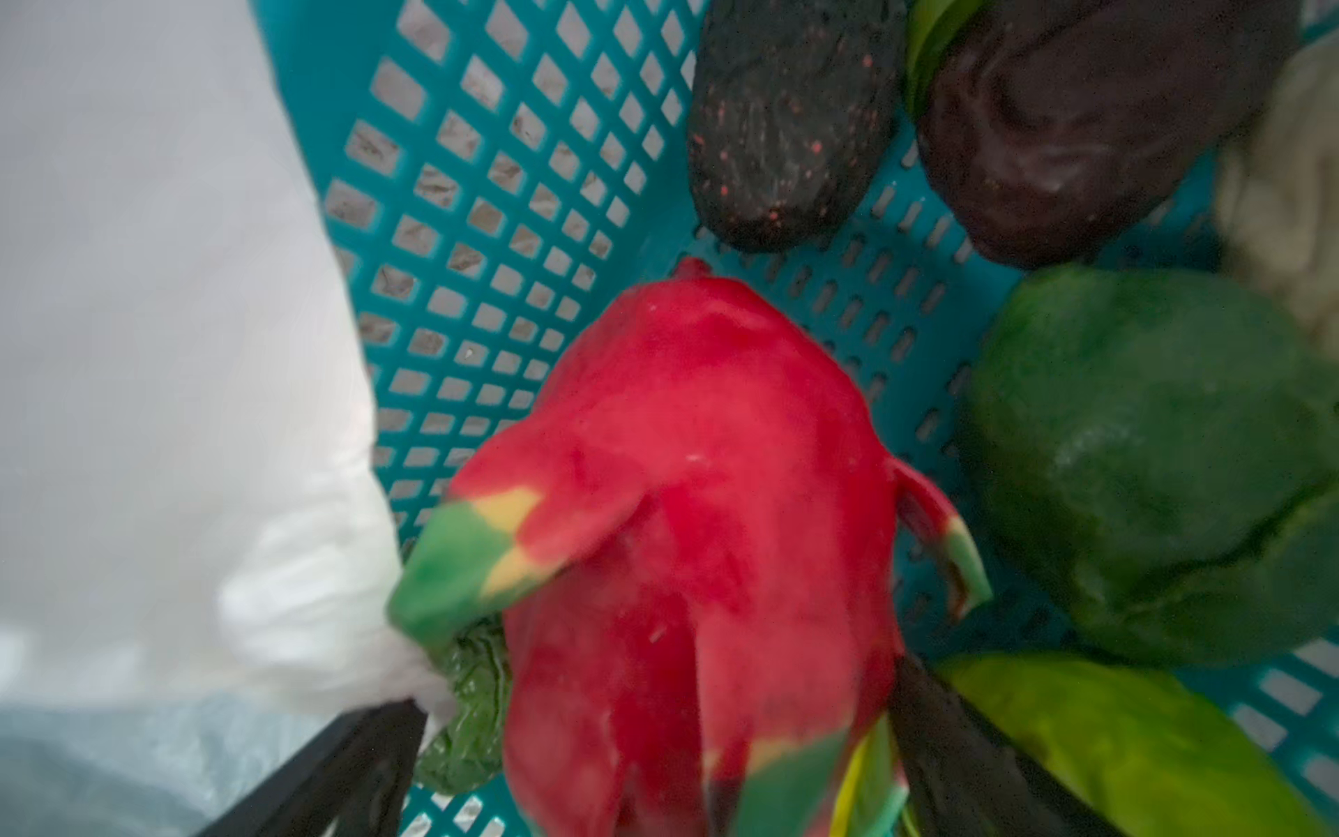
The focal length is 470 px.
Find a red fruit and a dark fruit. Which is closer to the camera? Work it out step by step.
Red fruit: at (689, 471), depth ≈ 6.9 cm
Dark fruit: at (790, 123), depth ≈ 9.9 cm
Depths: 6.9 < 9.9
Closer to the camera: red fruit
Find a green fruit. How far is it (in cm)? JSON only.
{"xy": [1144, 464], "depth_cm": 8.2}
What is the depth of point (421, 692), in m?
0.087
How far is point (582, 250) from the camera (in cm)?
14.1
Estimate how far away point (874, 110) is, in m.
0.098
